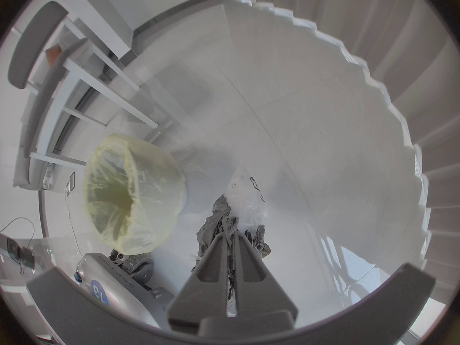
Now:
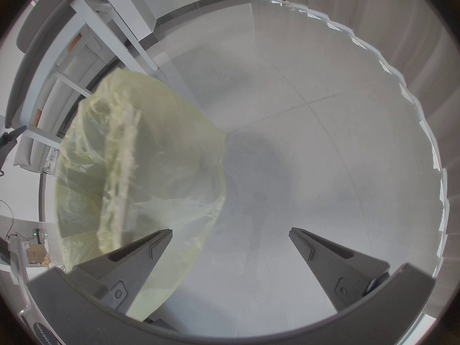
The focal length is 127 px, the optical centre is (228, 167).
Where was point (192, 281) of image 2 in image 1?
[182, 248]
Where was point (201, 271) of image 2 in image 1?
[186, 239]
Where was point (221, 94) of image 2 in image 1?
[190, 111]
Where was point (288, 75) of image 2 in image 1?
[240, 88]
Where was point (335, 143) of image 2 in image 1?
[273, 140]
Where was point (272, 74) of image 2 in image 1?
[227, 89]
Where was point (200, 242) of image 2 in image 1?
[183, 218]
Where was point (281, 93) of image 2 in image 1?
[233, 105]
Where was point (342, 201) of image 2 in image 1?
[280, 183]
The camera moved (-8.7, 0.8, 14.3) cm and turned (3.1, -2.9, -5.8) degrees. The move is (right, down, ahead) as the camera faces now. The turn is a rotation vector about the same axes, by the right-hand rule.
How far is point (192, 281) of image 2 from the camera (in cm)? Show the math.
Match in image 1: (182, 248)
Lens distortion: too large to triangulate
Depth by eye ~ 24.9 cm
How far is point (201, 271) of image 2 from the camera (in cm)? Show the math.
Match in image 1: (186, 239)
Lens distortion: too large to triangulate
Depth by eye ~ 25.2 cm
